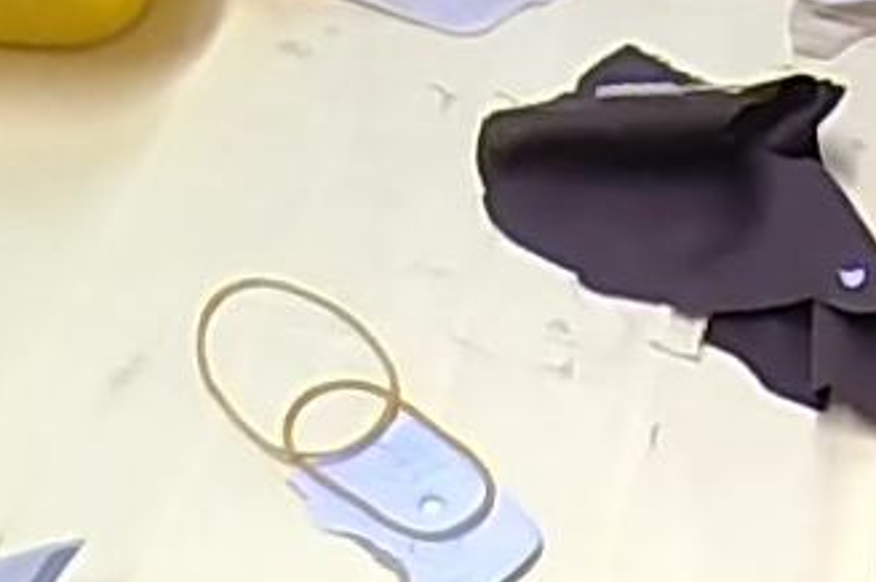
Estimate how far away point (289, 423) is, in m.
0.374
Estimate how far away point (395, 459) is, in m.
0.358
